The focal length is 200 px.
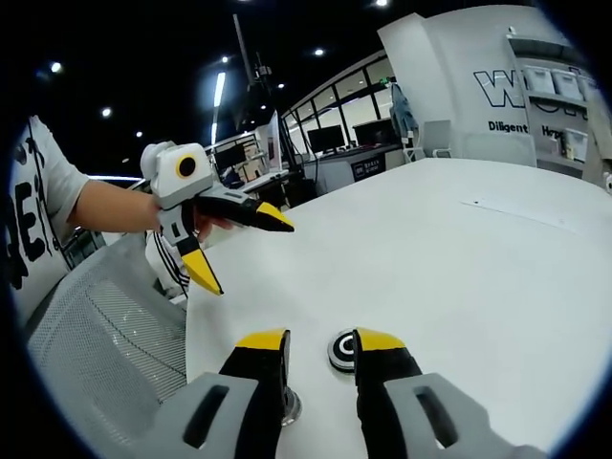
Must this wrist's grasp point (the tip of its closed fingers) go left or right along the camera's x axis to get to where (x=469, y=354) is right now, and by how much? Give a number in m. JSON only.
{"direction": "right", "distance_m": 0.128}

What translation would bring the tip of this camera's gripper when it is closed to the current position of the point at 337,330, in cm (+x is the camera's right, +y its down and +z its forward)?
(2.0, 3.7, 6.8)

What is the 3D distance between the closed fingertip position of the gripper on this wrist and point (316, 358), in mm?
69

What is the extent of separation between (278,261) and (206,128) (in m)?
4.963

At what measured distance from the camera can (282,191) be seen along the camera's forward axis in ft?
10.537

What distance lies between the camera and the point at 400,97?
1.848m

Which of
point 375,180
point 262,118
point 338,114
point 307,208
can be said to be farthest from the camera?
point 262,118

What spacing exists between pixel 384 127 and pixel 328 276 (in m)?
2.820

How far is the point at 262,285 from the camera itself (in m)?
0.309

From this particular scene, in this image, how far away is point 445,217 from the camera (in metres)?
0.329

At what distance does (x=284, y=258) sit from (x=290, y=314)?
0.147 m

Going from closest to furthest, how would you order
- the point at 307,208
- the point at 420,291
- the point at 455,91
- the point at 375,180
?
the point at 420,291 → the point at 307,208 → the point at 375,180 → the point at 455,91

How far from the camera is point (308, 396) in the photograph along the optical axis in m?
0.131

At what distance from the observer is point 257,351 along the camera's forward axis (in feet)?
0.255

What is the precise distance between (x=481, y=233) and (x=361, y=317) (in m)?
0.241

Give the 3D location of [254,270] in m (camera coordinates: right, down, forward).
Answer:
(-0.110, 0.064, 0.360)

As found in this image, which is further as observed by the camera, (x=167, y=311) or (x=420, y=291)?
(x=167, y=311)

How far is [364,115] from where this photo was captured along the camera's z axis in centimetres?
333.8

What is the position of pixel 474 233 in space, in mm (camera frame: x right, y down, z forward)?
(259, -2, 253)

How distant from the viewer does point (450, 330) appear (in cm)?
14.2

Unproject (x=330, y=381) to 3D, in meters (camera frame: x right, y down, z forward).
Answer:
(0.014, 0.125, 0.141)

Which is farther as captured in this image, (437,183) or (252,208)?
(437,183)

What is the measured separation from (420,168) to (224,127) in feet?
16.070

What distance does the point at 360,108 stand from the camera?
10.976ft

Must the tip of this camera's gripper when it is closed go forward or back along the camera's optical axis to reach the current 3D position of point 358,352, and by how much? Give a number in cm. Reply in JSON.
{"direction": "back", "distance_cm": 4.1}

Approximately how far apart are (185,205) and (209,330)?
17.3 centimetres

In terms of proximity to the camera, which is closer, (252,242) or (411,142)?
(252,242)
